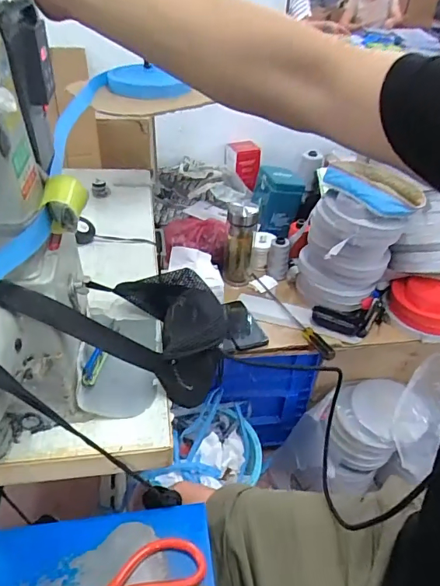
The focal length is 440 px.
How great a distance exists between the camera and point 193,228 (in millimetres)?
1176

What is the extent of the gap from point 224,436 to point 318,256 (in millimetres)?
497

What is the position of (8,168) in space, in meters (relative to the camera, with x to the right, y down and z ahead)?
(-0.178, -0.105, 0.368)

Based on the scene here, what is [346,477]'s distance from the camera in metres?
1.09

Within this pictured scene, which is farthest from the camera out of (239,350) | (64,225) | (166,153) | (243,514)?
(166,153)

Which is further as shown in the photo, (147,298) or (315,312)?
(315,312)

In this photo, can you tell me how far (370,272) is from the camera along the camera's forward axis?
102.7cm

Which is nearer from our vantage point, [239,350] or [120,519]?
[120,519]

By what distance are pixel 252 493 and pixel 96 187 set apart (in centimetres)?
66.8

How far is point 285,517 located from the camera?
0.59 meters

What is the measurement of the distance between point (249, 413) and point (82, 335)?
80.1 cm

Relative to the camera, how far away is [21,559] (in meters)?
0.46

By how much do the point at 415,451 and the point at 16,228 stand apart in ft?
3.44

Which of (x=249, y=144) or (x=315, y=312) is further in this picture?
(x=249, y=144)

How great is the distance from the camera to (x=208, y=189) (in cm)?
135.1

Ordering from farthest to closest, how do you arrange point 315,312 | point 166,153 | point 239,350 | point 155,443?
point 166,153, point 315,312, point 239,350, point 155,443

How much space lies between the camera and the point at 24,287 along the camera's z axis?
16.30 inches

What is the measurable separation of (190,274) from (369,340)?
0.56 m

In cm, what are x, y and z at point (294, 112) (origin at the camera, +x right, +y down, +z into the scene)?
(7.0, -17.0, 41.2)

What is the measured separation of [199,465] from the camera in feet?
3.23

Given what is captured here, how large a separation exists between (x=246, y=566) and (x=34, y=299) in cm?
41.3

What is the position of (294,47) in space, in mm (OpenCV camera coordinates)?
(87, -287, 513)

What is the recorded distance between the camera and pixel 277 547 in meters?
0.57
